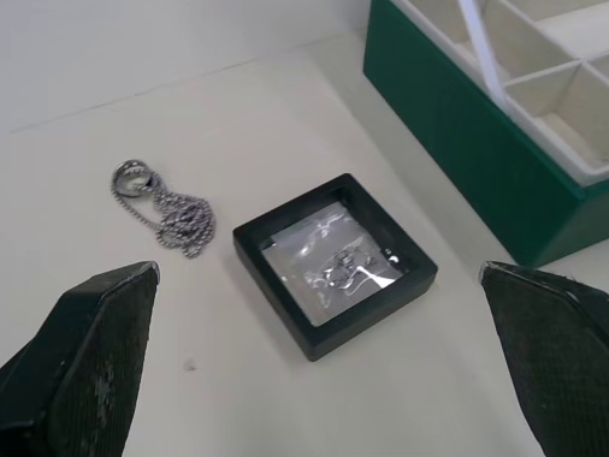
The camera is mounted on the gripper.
Can you tell how far the case at pixel x=335, y=263 is from the camera (centimetres)? No need to be exact. Spell it out. Not visible? Then just say N/A.
twenty-three centimetres
